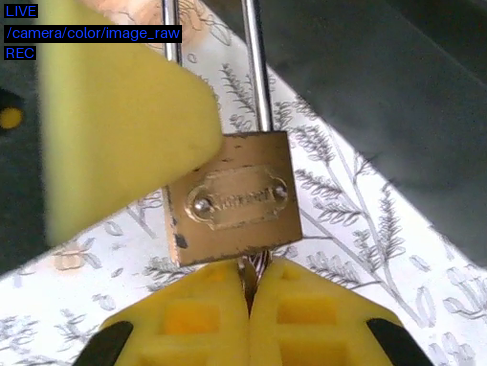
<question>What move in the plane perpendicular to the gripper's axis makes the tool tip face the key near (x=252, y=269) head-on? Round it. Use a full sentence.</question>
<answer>The planar move that aligns the end effector with the key near (x=252, y=269) is 0 cm to the right and 1 cm up.</answer>
